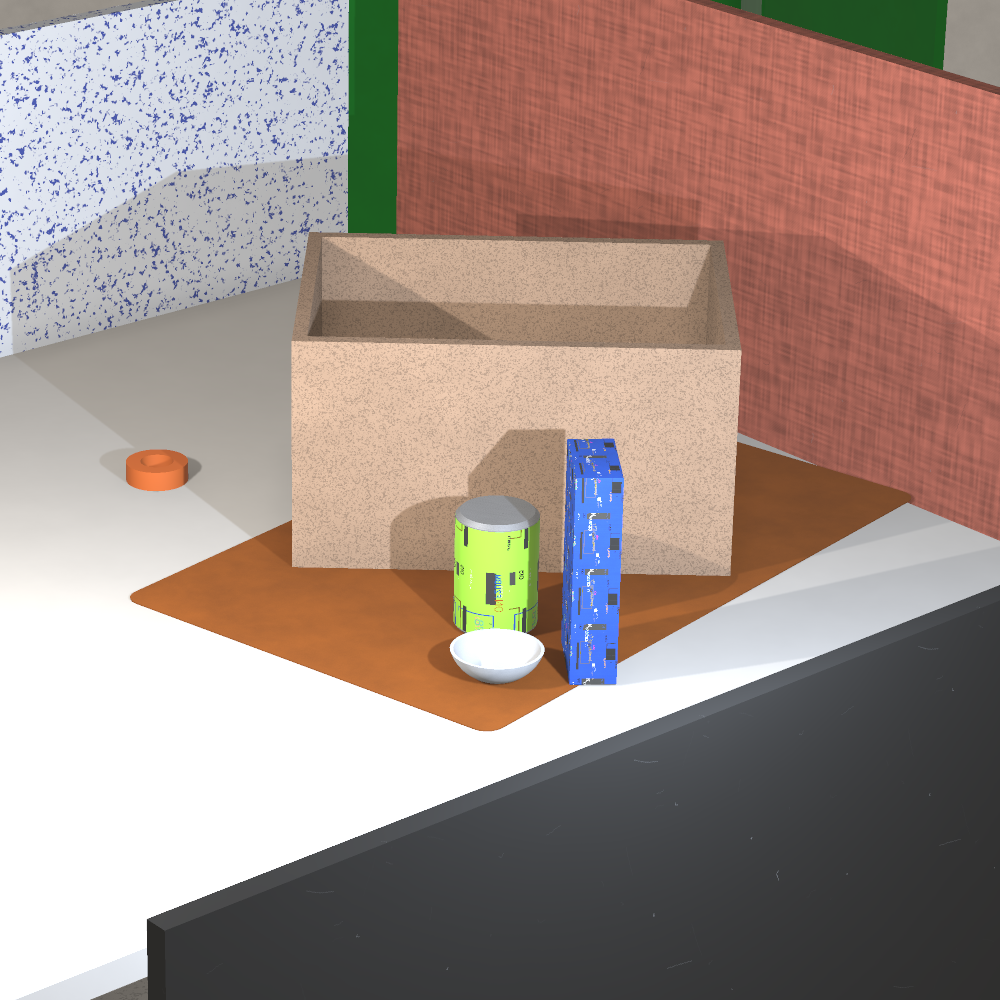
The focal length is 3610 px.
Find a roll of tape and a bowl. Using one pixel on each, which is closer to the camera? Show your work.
Roll of tape: pixel (157, 470), depth: about 345.1 cm
Bowl: pixel (497, 654), depth: about 311.7 cm
Compare the depths: 311.7 < 345.1
Answer: bowl
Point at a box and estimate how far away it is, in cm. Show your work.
Pixel: (592, 561)
Edge pixels: (588, 684), (596, 439)
Apparent size = sqrt((596 - 588)^2 + (684 - 439)^2) = 245 px
Actual size: about 20.9 cm
Distance = focal length * actual size / apparent size = 3610 * 20.9 / 245 = 308.0 cm
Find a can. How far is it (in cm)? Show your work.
Pixel: (496, 564)
Edge pixels: (495, 628), (497, 495)
Apparent size = sqrt((497 - 495)^2 + (628 - 495)^2) = 133 px
Actual size: about 11.7 cm
Distance = focal length * actual size / apparent size = 3610 * 11.7 / 133 = 317.6 cm
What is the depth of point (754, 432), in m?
3.753
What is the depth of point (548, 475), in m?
3.258
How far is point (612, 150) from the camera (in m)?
3.811
